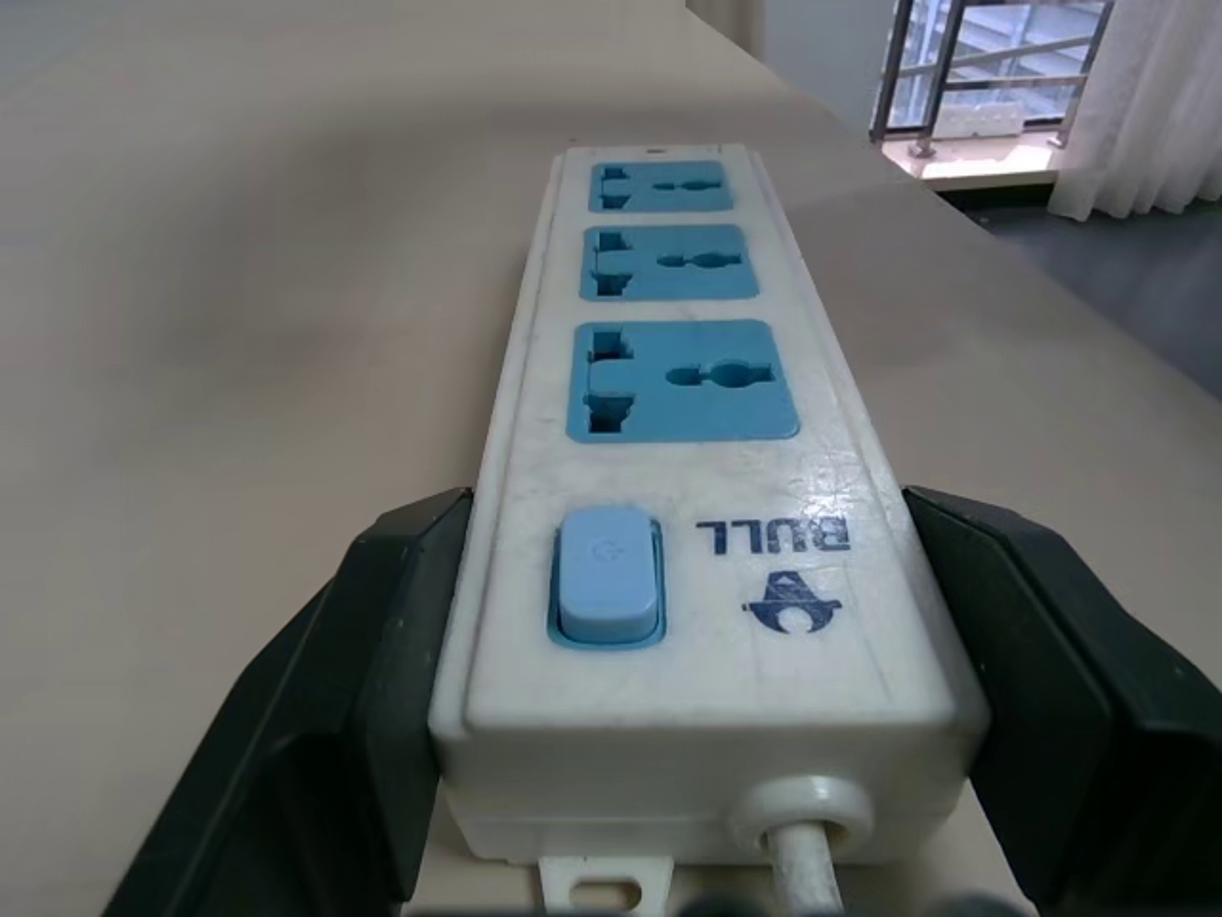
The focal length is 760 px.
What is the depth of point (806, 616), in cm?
8.1
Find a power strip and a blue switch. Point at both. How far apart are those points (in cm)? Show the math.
Power strip: at (695, 476), depth ≈ 10.0 cm
Blue switch: at (606, 574), depth ≈ 8.2 cm
Offset in the image plane ≈ 1.6 cm
Depth offset = 10.0 - 8.2 = 1.8 cm
Distance = √(offset in the image plane² + depth offset²) = √(1.6² + 1.8²) = 2.4 cm
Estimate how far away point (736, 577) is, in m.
0.086
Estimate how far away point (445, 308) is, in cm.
18.6
